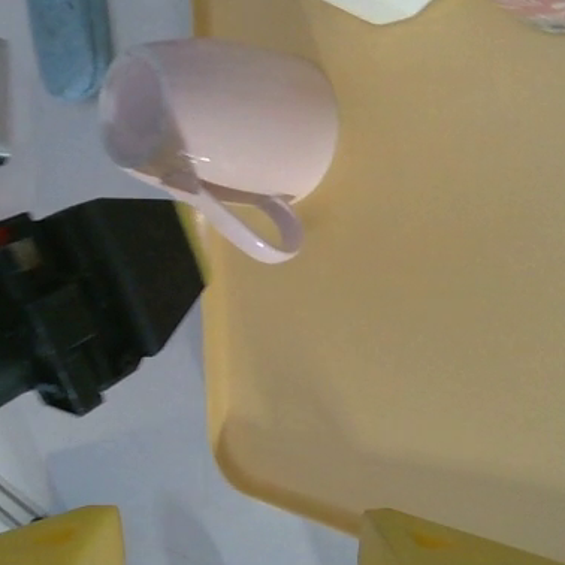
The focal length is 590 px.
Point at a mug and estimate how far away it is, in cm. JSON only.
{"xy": [217, 121], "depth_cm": 26.0}
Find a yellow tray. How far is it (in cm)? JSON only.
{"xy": [477, 356], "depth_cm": 26.5}
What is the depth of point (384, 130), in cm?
28.5
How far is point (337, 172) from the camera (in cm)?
30.8
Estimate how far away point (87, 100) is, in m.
0.468
